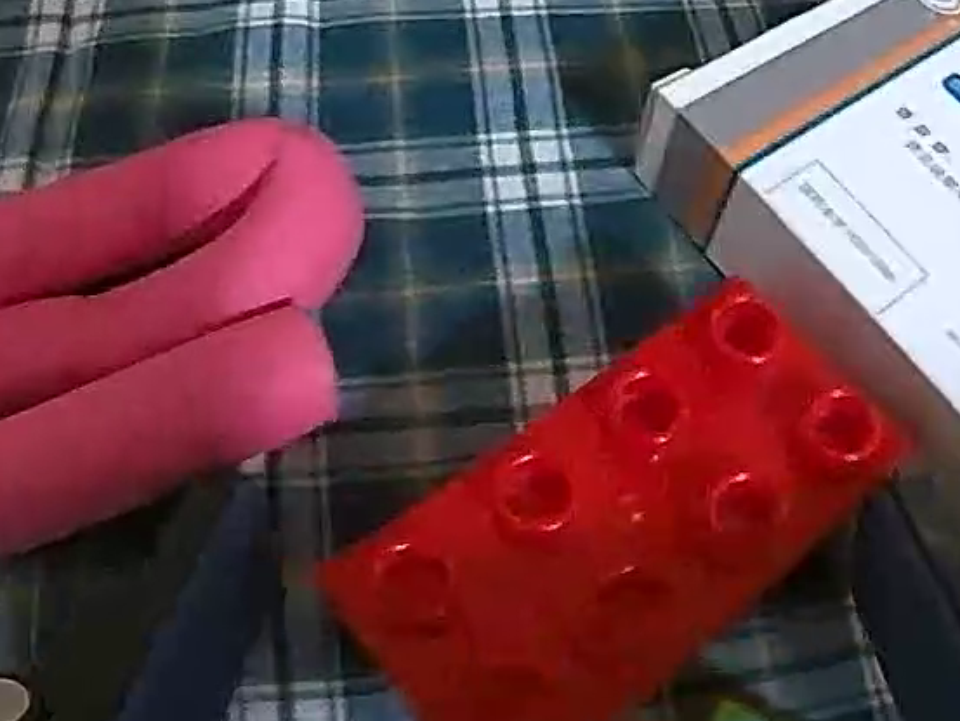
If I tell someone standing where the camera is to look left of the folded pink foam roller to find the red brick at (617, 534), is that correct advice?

No

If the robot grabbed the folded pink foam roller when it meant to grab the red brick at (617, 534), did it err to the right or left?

Left

